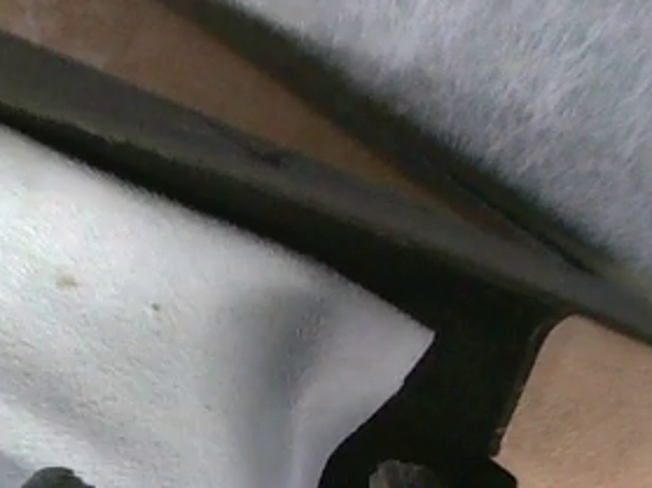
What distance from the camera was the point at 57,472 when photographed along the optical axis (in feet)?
0.288

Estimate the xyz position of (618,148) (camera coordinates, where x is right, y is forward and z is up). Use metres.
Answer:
(0.034, 0.113, 0.012)

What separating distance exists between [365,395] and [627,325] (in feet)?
0.139

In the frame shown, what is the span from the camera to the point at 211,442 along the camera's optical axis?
0.356 feet

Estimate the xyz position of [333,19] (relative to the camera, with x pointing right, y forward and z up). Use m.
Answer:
(0.001, 0.113, 0.028)

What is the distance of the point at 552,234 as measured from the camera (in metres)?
0.118

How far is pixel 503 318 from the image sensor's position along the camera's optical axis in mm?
140

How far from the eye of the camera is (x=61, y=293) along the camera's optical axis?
0.111m

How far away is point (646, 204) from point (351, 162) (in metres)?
0.049

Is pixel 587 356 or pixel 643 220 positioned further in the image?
pixel 587 356

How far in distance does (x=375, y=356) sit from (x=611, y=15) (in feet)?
0.165

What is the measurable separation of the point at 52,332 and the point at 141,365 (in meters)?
0.012

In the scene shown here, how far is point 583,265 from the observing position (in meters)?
0.120

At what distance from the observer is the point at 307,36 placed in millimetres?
113

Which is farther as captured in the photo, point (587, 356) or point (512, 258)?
point (587, 356)

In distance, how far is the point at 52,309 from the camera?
11.1 centimetres

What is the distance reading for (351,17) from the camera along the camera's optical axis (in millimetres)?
113

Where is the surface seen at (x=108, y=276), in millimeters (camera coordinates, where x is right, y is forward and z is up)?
(-27, 110, -4)

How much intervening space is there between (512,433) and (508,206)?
0.139 feet

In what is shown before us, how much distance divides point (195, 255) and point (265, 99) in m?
0.044
